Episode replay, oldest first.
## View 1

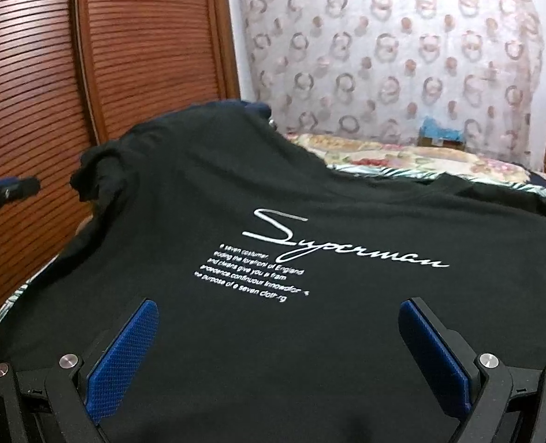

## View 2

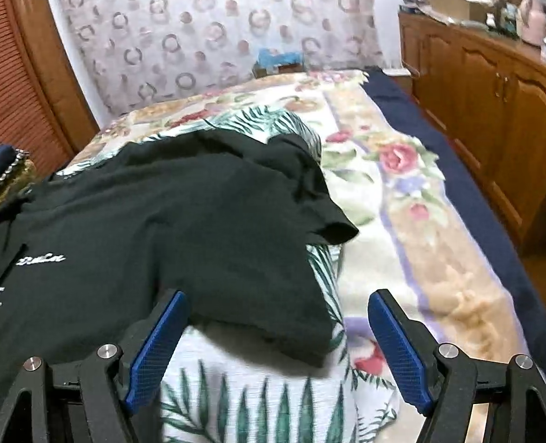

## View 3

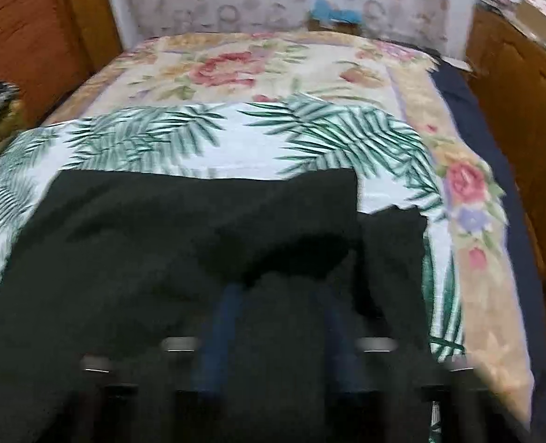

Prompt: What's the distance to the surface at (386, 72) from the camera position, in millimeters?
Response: approximately 810 mm

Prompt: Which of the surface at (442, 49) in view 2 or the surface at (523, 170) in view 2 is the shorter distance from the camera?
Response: the surface at (523, 170) in view 2

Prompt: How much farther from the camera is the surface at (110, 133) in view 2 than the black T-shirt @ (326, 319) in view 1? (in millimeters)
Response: 962 mm

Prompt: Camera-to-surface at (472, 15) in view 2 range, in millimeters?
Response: approximately 858 mm

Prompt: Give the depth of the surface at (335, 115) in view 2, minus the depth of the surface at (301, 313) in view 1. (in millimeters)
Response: 671 mm

